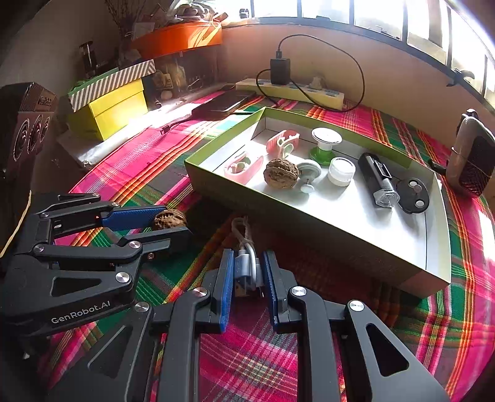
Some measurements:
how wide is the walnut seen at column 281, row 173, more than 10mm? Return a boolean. true
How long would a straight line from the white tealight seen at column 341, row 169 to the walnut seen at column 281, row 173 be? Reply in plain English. That's roughly 64mm.
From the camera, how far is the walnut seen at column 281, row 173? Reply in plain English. It's 157mm away.
